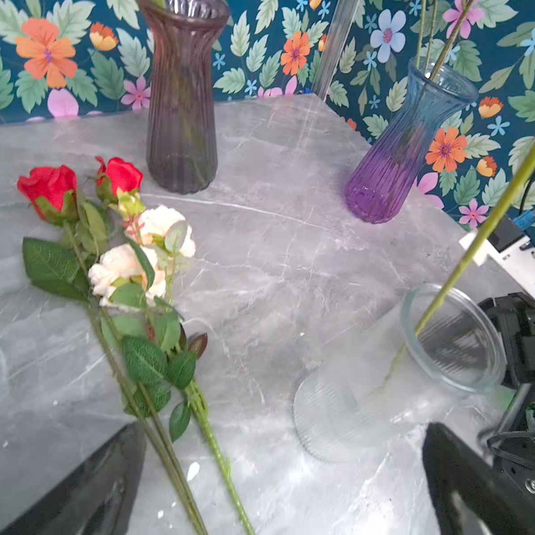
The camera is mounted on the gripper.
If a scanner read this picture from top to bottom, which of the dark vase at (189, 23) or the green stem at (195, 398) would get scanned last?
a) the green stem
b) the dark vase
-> a
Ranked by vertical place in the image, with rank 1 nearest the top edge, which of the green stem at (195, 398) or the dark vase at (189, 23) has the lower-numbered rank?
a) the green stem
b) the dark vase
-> b
